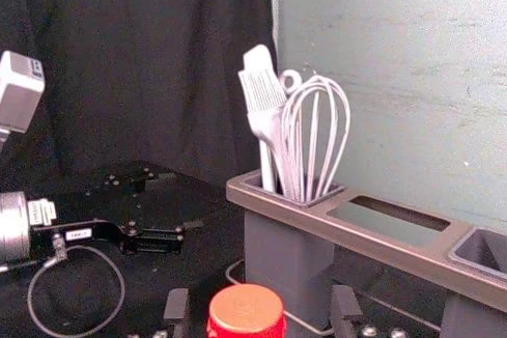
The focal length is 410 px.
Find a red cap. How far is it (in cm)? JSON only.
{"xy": [246, 322], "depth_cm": 14.8}
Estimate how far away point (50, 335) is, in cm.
37.9
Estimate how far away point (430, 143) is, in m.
0.752
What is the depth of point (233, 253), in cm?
52.2
